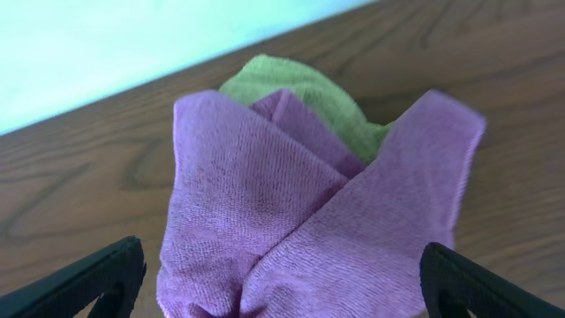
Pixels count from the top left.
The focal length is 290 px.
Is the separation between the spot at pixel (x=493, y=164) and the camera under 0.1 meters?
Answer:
no
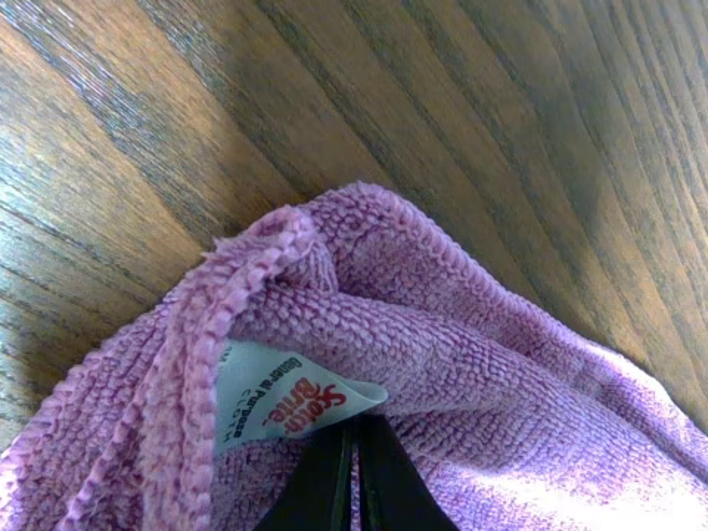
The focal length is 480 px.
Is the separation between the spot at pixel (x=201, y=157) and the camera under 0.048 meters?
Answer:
no
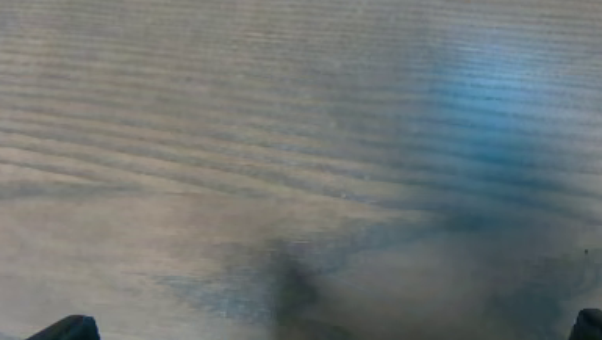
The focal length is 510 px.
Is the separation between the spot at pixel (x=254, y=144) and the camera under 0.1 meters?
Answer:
no
